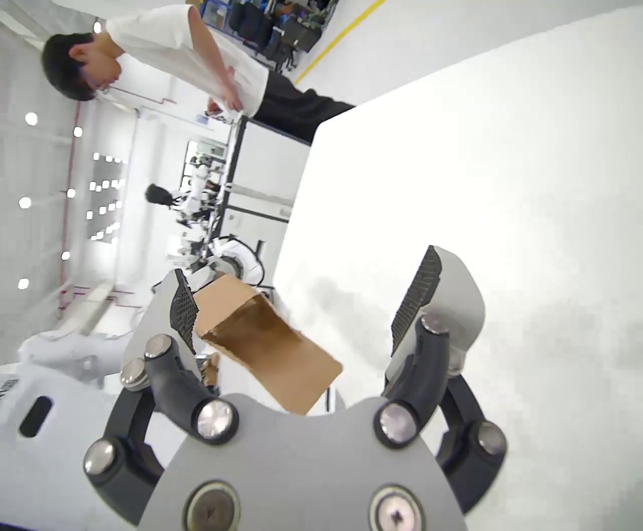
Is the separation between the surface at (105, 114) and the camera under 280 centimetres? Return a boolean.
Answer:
false
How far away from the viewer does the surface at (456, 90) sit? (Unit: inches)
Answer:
13.3 inches
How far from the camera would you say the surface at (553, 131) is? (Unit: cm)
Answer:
22.1 centimetres
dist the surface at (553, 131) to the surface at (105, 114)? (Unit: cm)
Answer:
787.1 centimetres
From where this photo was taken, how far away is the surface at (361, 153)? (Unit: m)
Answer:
0.553 metres
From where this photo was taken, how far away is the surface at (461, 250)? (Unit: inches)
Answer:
11.8 inches
